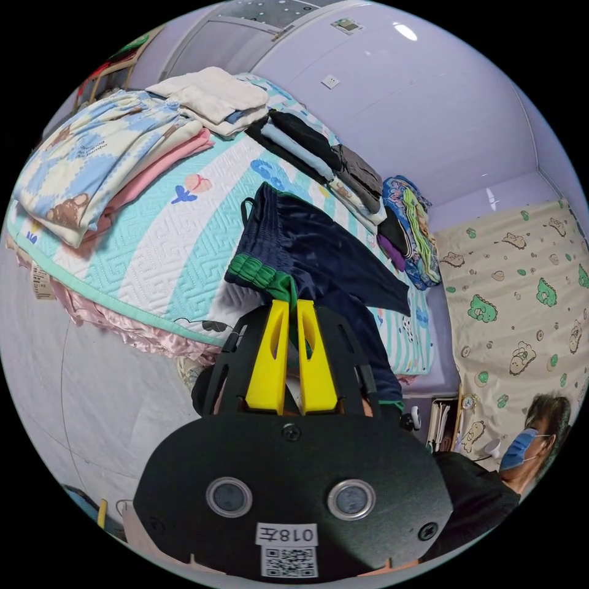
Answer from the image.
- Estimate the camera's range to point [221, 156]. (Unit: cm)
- 35.3 centimeters
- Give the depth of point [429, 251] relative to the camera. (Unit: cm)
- 112.5 centimeters
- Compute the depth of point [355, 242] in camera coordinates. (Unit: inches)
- 27.0 inches
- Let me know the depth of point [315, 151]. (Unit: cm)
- 56.3 centimeters
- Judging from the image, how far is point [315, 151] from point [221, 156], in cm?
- 41.9 centimeters
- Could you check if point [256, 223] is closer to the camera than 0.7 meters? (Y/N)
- Y
